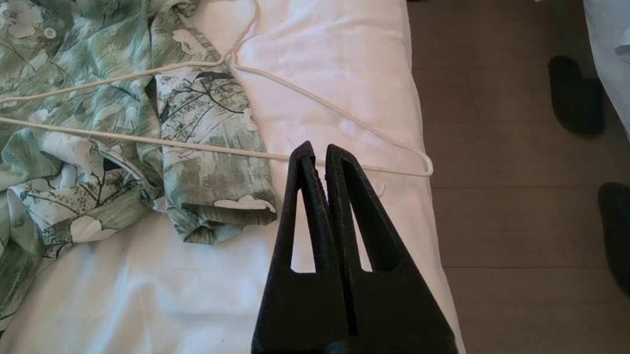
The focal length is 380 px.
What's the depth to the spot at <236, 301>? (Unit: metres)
0.27 metres.
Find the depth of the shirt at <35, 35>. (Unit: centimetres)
40 centimetres.
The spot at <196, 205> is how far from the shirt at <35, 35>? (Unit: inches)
13 inches.
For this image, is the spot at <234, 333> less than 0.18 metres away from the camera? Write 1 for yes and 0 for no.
0
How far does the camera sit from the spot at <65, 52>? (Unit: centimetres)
39 centimetres.
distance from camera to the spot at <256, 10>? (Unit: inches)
16 inches.
